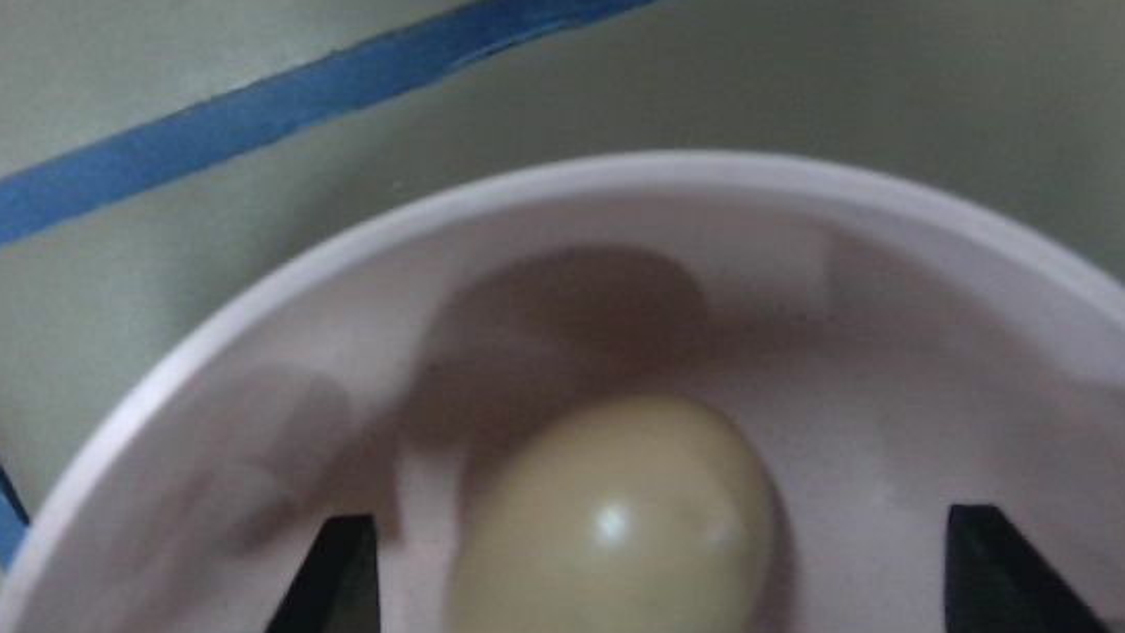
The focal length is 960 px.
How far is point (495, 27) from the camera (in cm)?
15.8
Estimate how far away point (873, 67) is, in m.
0.17
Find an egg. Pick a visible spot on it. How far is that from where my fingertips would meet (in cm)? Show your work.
Where the fingertips would meet: at (654, 540), depth ≈ 16.0 cm
Egg: at (613, 555), depth ≈ 14.3 cm
Forward = object depth - fingertip depth = 14.3 - 16.0 = -1.7 cm
Right of the fingertips ≈ -0.8 cm
Down from the fingertips ≈ -0.4 cm
Total distance = √(forward² + right² + down²) = √((-1.7)² + (-0.8)² + (-0.4)²) = 1.9 cm
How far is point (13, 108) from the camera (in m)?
0.15
